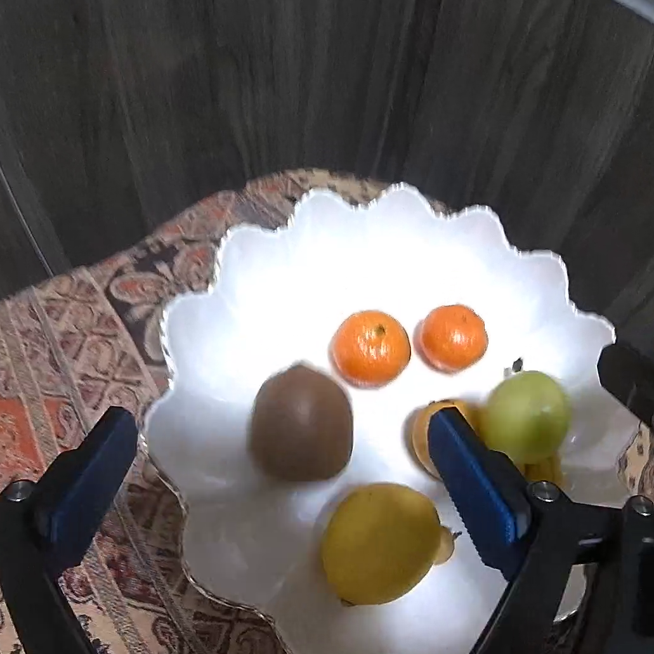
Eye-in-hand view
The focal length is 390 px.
Determine the physical width of the brown kiwi. Give it in meters. Roughly is fine. 0.05 m
What depth does the camera see the brown kiwi at in meters? Roughly is fine. 0.17 m
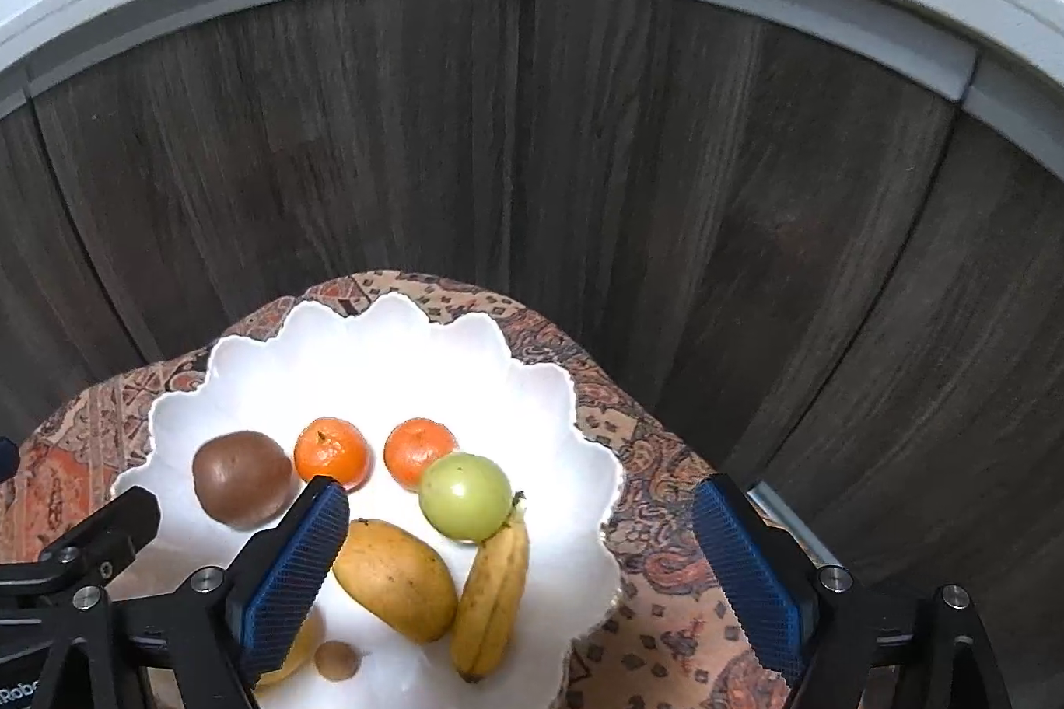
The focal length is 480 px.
Determine the physical width of the green round fruit seen at [463, 492]. Give it in meters. Roughly is fine. 0.05 m
What depth does the camera see the banana at in meters? Roughly is fine. 0.21 m
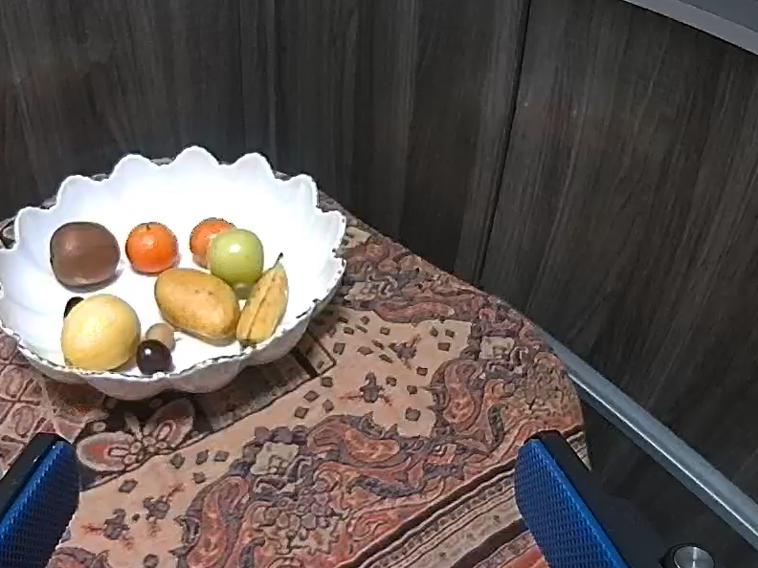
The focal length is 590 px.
Determine the physical width of the small tan fruit seen at [193, 300]. Give it in meters. Roughly is fine. 0.05 m
What depth does the camera see the small tan fruit seen at [193, 300] at in meters? Roughly is fine. 0.44 m
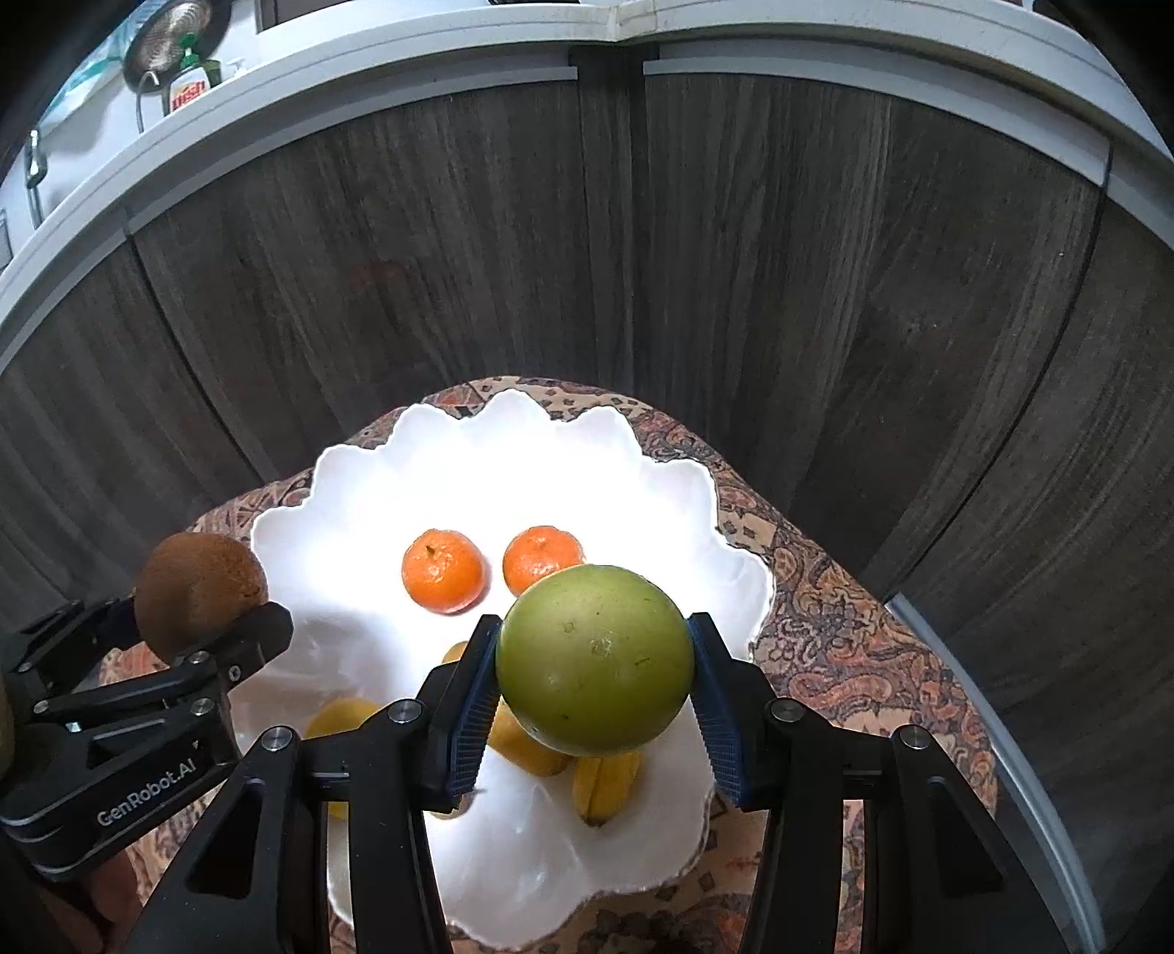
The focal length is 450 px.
What depth does the camera see the green round fruit seen at [593, 647] at in meters? Roughly is fine. 0.09 m
